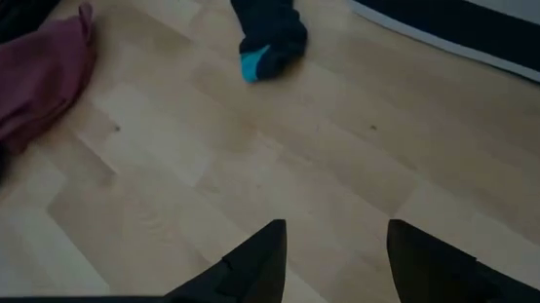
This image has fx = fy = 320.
The three-part move needed to put the fingertips on the red-orange cloth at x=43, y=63 is 32.5 cm to the left, 5.1 cm up and 29.6 cm forward.
The sock at x=272, y=45 sits 26.2 cm from the gripper's fingertips.
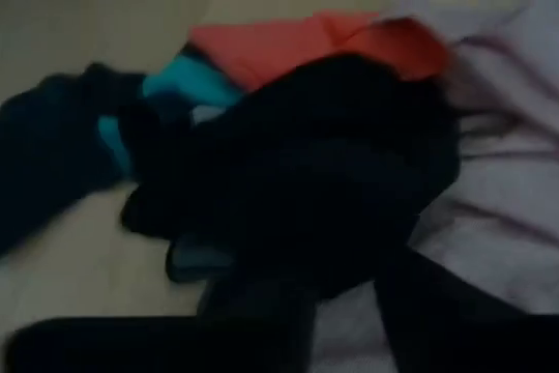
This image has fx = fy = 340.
The three-part move needed to put the fingertips on the black garment at x=47, y=161 is 14.9 cm to the left, 1.1 cm up and 7.0 cm forward.
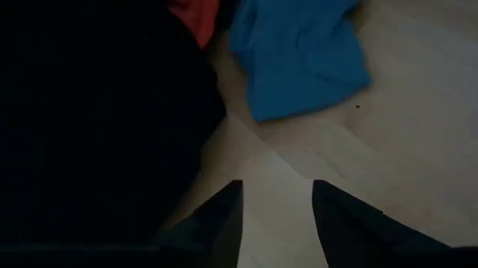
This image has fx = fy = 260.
The three-part move needed to put the fingertips on the black garment at x=110, y=111 is 10.2 cm to the left, 1.8 cm up and 6.6 cm forward.
